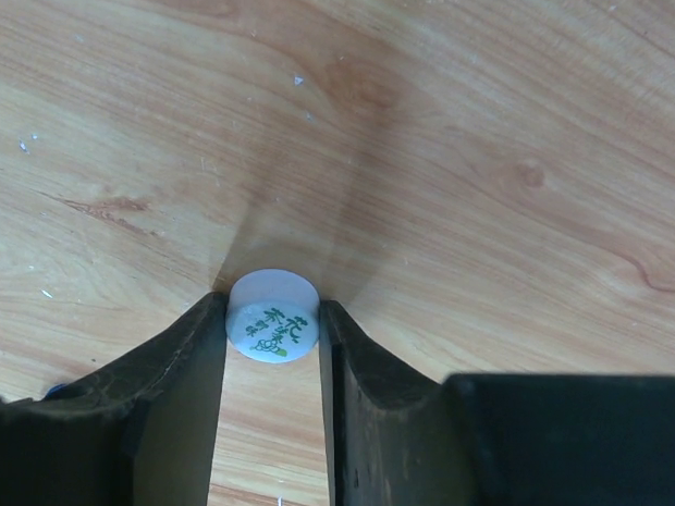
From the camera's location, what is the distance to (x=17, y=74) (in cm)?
10.1

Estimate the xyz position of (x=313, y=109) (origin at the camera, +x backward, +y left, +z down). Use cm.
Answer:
(-11.1, 0.6, -3.4)

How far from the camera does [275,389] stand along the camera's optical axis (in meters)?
0.175

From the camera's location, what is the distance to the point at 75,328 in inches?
5.99

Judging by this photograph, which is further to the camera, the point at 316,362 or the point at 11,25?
the point at 316,362

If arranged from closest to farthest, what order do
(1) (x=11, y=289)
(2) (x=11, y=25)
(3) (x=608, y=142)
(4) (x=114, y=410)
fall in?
(4) (x=114, y=410) → (2) (x=11, y=25) → (3) (x=608, y=142) → (1) (x=11, y=289)

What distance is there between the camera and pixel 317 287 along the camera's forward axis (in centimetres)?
14.5

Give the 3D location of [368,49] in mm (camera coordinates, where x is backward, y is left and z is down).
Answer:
(-103, -7, -45)

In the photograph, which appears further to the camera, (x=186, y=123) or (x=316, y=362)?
(x=316, y=362)

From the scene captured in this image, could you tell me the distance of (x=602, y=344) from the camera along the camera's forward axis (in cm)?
16.6

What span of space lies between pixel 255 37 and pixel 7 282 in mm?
111

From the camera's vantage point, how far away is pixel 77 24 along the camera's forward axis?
0.096 meters

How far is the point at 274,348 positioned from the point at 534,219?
8.4cm

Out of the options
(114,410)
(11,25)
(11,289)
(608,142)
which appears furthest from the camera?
(11,289)

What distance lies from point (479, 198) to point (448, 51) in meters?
0.040

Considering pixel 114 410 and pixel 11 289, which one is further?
pixel 11 289

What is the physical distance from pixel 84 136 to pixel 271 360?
0.085m

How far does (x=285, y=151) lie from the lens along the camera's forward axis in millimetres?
117

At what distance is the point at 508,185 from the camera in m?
0.126

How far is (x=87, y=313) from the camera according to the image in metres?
0.148

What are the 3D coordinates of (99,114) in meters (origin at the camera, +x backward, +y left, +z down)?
(-0.108, 0.058, -0.034)

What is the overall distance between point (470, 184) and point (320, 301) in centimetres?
5.7

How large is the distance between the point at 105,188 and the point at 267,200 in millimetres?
44
